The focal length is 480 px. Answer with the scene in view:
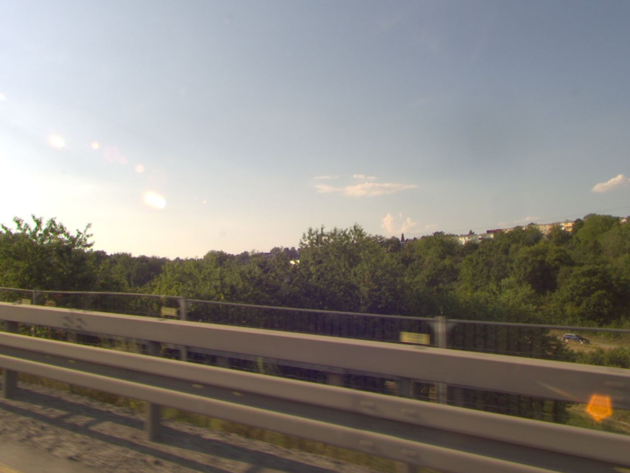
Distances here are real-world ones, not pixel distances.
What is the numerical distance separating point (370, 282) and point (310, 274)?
4.65 m

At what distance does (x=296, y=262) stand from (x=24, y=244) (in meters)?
16.1

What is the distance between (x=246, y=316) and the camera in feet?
70.7

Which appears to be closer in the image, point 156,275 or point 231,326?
point 231,326

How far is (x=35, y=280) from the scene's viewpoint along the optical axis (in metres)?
19.6

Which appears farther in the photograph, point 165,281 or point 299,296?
point 165,281

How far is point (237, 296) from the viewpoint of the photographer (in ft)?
71.6

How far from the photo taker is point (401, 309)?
99.0 ft

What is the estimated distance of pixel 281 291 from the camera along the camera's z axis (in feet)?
76.0

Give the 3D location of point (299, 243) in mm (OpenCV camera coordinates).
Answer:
(-1169, 467, 34400)

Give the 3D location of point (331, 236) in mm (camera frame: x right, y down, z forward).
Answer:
(1104, 32, 32898)

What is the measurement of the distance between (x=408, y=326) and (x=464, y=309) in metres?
7.17

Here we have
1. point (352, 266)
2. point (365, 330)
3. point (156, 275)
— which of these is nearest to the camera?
point (365, 330)

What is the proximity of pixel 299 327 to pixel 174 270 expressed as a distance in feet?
30.8

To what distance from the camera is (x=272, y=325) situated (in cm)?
2391

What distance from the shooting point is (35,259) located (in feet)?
62.0

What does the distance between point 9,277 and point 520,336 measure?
29.9 metres

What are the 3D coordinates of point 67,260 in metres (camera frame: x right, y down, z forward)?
(-10.99, 1.02, 20.32)

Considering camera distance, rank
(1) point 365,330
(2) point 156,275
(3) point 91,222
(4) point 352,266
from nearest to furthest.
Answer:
(3) point 91,222
(1) point 365,330
(2) point 156,275
(4) point 352,266

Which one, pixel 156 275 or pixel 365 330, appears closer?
pixel 365 330

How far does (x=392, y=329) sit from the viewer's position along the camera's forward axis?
27.9 m

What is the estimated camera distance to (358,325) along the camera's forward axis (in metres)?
24.5

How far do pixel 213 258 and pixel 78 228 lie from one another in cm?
1049
